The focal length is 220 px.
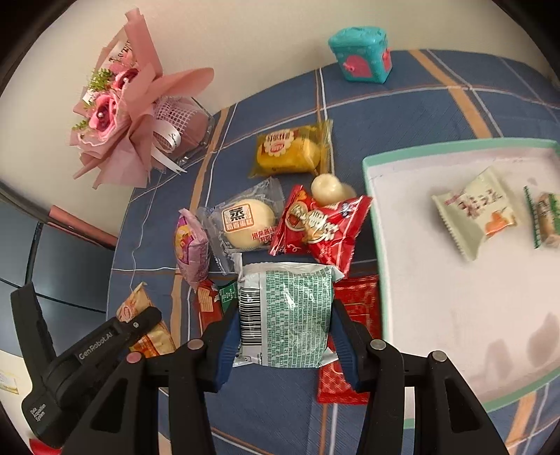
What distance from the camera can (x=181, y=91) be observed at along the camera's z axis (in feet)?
0.763

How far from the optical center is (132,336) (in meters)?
0.133

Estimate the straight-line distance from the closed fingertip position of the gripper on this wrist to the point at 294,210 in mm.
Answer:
85

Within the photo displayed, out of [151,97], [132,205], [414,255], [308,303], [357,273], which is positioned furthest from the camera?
[132,205]

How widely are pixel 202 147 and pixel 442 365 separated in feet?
1.603

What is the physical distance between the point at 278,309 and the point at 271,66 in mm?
454

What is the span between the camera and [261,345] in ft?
0.330

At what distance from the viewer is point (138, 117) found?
0.657 ft

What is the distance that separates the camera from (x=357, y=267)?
186 mm

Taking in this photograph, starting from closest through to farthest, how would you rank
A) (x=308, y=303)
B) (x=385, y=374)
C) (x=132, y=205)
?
(x=385, y=374), (x=308, y=303), (x=132, y=205)

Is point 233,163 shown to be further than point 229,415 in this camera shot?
Yes

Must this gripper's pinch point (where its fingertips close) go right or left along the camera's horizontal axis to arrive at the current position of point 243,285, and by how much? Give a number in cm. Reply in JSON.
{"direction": "left", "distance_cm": 2.1}

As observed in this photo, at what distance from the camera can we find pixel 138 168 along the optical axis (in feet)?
1.003

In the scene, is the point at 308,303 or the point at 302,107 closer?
the point at 308,303

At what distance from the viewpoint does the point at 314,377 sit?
17.0 cm

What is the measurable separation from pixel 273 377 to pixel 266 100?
44.6 cm

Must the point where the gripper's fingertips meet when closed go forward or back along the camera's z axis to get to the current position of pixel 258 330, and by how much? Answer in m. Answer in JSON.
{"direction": "back", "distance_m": 0.028}

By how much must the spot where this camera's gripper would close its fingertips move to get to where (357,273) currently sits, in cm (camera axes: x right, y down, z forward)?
(6.5, -1.2, 5.5)

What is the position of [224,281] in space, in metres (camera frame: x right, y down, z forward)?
(-0.074, 0.043, 0.258)

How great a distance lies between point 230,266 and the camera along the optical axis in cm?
23.1

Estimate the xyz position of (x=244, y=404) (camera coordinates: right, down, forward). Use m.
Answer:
(-0.044, 0.177, 0.190)

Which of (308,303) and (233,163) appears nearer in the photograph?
(308,303)

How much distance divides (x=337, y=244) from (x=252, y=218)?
9.1cm

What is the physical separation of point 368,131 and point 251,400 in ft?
1.099

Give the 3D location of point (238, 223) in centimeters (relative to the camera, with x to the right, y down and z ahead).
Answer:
(-4.5, -2.2, 21.1)

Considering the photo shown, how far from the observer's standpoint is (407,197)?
0.579 feet

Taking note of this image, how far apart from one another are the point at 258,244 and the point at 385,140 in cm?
18.7
